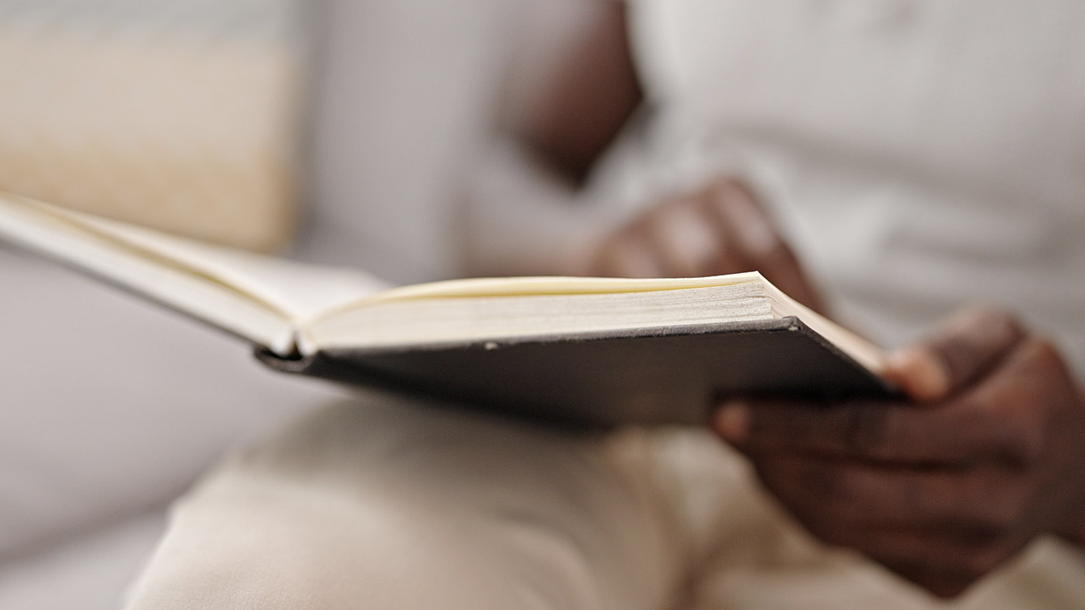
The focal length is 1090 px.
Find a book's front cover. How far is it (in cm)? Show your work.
Pixel: (609, 372)
Edges: (272, 367), (868, 372)
Size in pixels = sqrt((868 - 272)^2 + (372 - 367)^2) = 596 px
True size: about 15.0 cm
Distance from the camera = focal length * true size / size in pixels = 1090 * 15.0 / 596 = 27.4 cm
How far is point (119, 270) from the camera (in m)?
0.284
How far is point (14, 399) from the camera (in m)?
0.396
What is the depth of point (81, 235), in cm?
28.4
